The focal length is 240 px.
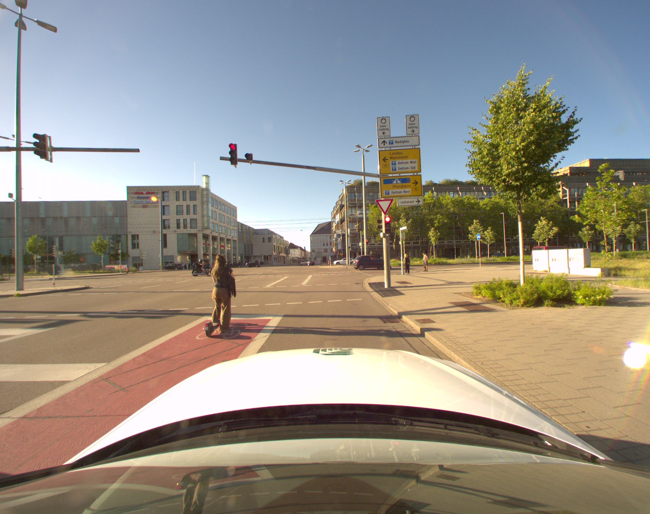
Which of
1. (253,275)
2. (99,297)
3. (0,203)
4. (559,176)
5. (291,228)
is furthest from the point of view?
(0,203)

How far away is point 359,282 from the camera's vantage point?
13.9 meters

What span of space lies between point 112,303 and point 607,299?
596 inches

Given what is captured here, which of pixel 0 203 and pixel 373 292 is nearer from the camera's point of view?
pixel 373 292

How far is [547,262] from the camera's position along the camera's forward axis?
15381 mm

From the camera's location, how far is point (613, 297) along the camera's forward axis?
645cm

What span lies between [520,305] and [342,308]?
4632mm

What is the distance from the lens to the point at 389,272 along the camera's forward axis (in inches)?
825

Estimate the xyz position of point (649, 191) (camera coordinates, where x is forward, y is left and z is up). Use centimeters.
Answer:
(5996, -7881, 1567)

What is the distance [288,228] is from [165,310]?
2726 centimetres

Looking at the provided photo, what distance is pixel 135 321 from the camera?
19.6 feet

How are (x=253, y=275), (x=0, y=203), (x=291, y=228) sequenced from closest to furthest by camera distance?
1. (x=253, y=275)
2. (x=291, y=228)
3. (x=0, y=203)

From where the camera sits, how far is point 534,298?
6.31 m

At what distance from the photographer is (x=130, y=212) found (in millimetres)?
60315

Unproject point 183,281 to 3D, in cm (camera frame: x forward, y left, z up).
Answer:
(1773, 1067, -185)

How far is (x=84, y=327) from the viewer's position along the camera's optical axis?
5.52 m

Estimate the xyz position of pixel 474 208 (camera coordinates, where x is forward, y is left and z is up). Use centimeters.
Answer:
(5576, -3313, 1055)

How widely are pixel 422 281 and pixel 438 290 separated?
12.3ft

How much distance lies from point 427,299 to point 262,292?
6.82 m

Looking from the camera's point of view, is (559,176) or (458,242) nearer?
(559,176)

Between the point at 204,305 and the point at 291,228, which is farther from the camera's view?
the point at 291,228

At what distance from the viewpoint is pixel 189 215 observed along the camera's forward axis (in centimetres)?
6149

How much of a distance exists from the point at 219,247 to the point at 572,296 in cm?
7663
